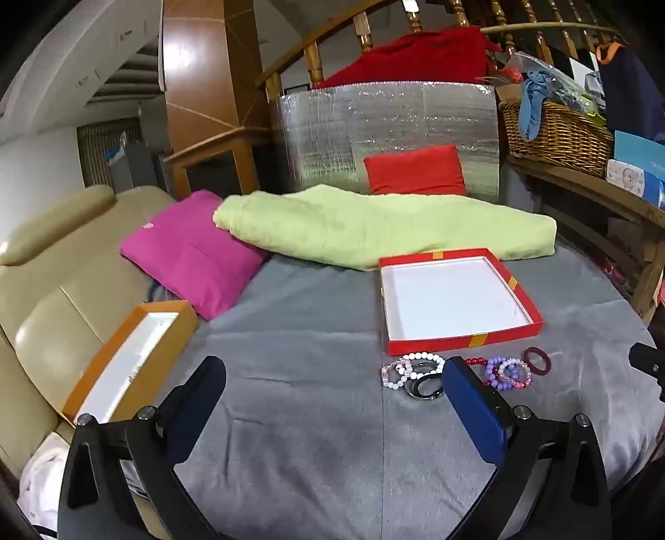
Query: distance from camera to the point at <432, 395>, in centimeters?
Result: 28.0 centimeters
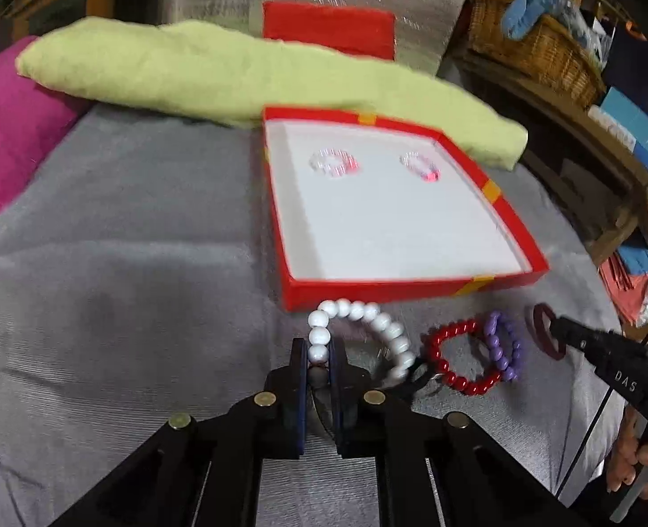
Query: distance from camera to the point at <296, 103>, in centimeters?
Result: 30.2 centimeters
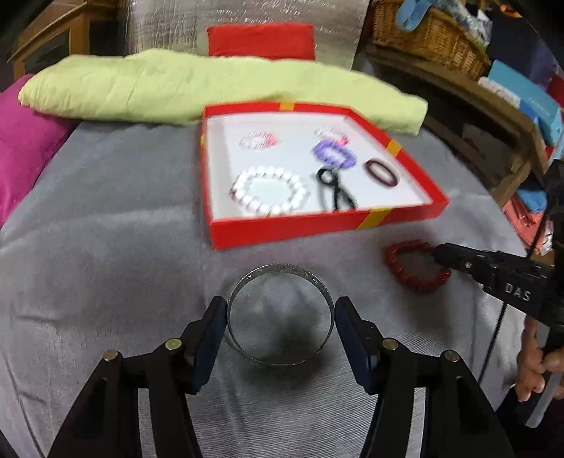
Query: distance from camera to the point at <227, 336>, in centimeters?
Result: 12.2 centimeters
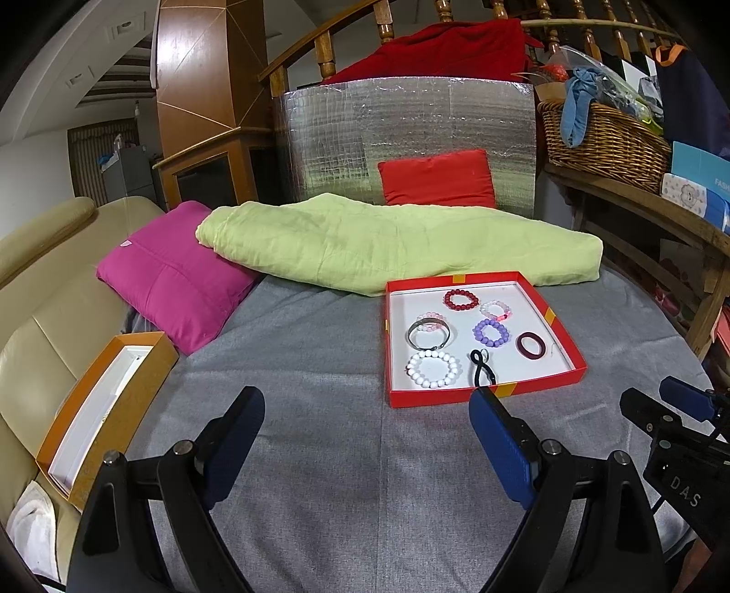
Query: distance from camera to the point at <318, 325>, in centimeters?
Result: 48.0 centimeters
